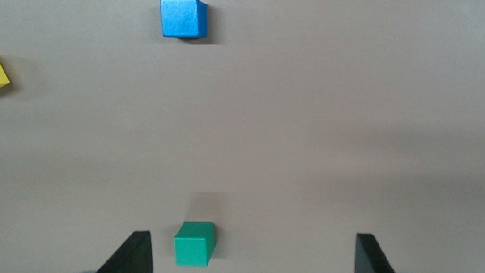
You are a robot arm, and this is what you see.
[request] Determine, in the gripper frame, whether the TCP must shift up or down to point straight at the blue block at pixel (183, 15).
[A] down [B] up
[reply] [B] up
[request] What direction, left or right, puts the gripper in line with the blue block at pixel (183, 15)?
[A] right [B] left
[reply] [B] left
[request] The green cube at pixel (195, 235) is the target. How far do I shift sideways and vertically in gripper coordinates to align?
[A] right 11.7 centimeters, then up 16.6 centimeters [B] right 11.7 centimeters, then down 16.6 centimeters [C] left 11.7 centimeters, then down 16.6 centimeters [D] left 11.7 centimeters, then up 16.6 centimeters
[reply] [C] left 11.7 centimeters, then down 16.6 centimeters
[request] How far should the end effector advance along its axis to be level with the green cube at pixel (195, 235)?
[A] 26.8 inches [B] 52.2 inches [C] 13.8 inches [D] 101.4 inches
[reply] [C] 13.8 inches
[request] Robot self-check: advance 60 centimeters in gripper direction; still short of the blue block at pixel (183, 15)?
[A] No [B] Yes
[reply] [A] No
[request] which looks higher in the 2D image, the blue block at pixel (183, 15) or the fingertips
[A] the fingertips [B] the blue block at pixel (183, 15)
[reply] [B] the blue block at pixel (183, 15)
